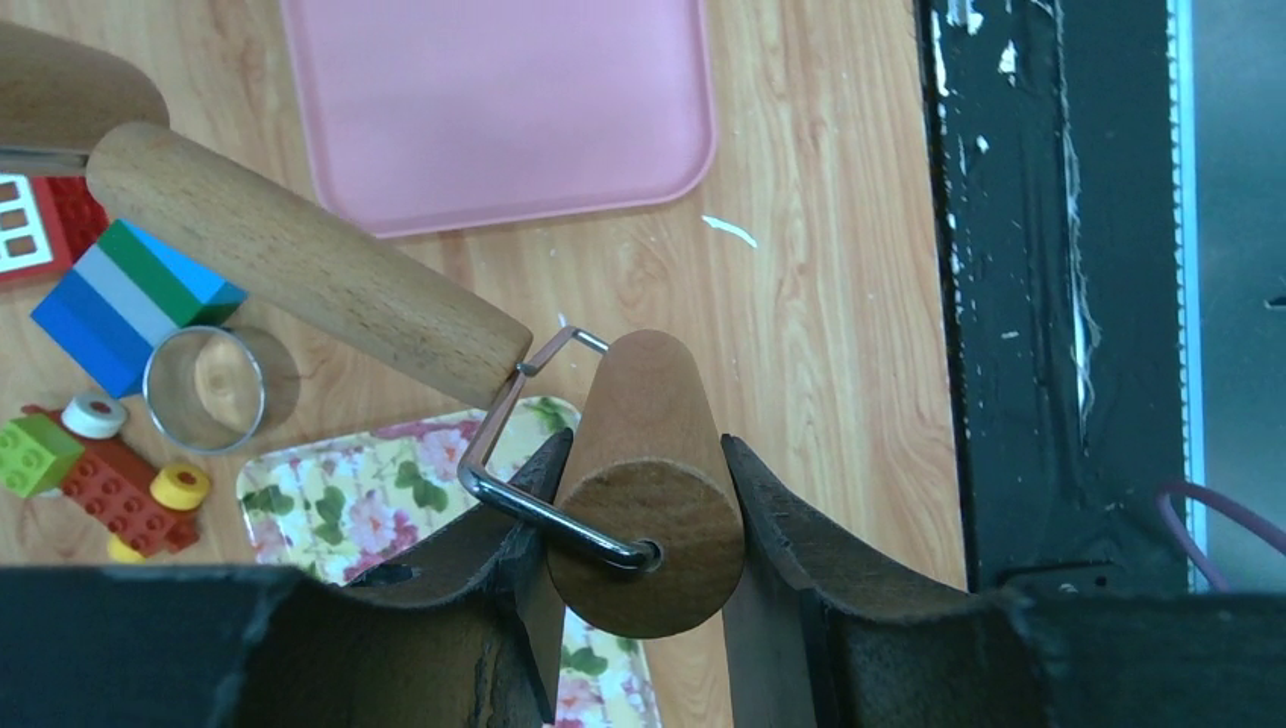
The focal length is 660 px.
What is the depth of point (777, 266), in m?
0.364
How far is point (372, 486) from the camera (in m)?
0.390
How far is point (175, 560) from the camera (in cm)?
40.7
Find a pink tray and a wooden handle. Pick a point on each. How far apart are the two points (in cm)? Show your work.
Pink tray: at (502, 109), depth ≈ 35.7 cm
Wooden handle: at (252, 231), depth ≈ 12.4 cm
Offset in the image plane ≈ 11.6 cm
Depth offset = 35.7 − 12.4 = 23.3 cm
Straight-line distance = √(offset in the image plane² + depth offset²) = √(11.6² + 23.3²) = 26.0 cm
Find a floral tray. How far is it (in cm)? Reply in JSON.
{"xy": [346, 499], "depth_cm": 39.2}
